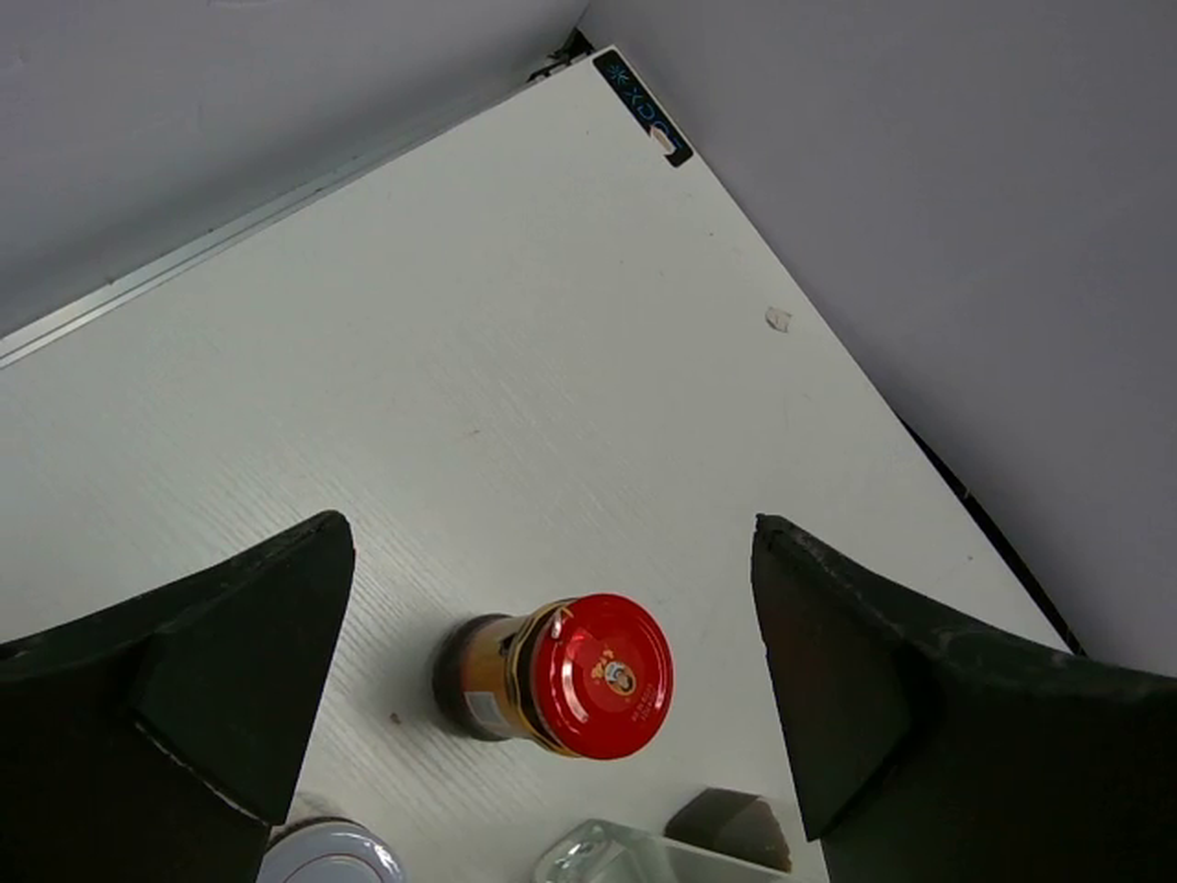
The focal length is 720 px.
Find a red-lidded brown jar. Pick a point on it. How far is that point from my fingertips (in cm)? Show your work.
Where the fingertips would meet: pixel (548, 529), depth ≈ 14.9 cm
Red-lidded brown jar: pixel (574, 676), depth ≈ 28.4 cm
Forward = object depth - fingertip depth = 28.4 - 14.9 = 13.5 cm
Right of the fingertips ≈ 0.5 cm
Down from the fingertips ≈ 7.3 cm
Total distance = √(forward² + right² + down²) = √(13.5² + 0.5² + 7.3²) = 15.4 cm
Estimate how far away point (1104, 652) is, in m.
0.73
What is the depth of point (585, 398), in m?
0.49
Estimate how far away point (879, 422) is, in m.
0.65
